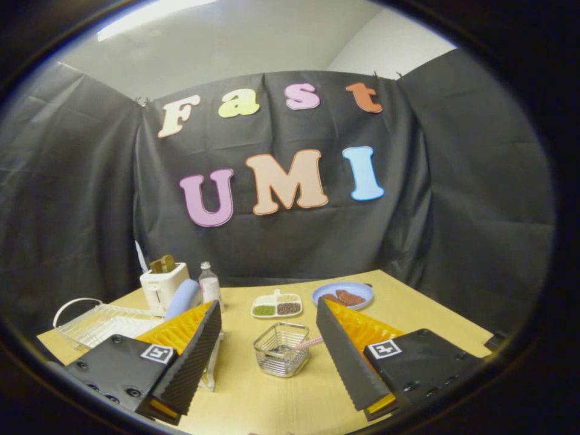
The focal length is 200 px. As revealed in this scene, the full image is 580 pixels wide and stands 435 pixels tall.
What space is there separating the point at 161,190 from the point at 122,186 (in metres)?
0.263

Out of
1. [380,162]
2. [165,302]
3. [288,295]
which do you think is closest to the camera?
[165,302]

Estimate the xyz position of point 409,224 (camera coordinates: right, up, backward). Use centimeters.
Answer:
(61.5, -3.3, -88.5)

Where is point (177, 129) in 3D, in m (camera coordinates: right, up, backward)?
(-0.691, 0.656, -0.993)

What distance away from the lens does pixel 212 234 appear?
3.227ft

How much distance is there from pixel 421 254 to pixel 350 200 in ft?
1.691

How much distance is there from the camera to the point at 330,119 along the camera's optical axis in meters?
0.975

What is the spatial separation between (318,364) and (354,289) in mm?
379

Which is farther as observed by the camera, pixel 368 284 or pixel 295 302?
pixel 368 284

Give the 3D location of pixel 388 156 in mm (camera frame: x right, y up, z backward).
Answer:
(533, 379, -927)

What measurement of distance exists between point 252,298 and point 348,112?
1.181 metres

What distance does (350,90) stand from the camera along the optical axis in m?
0.962

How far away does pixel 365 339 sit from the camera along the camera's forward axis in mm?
79

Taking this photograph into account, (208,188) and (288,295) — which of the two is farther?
(208,188)

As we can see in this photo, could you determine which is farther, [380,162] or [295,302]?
[380,162]

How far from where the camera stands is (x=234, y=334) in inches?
16.56

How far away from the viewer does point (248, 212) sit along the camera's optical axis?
98.5 centimetres

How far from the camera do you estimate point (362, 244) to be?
0.914 m

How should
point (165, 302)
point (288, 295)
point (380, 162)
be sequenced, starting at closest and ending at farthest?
point (165, 302) < point (288, 295) < point (380, 162)

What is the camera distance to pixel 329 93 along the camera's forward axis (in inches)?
38.18

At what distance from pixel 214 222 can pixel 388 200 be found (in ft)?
2.959

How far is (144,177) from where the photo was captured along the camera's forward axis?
37.00 inches

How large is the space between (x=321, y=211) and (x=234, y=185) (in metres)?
0.472
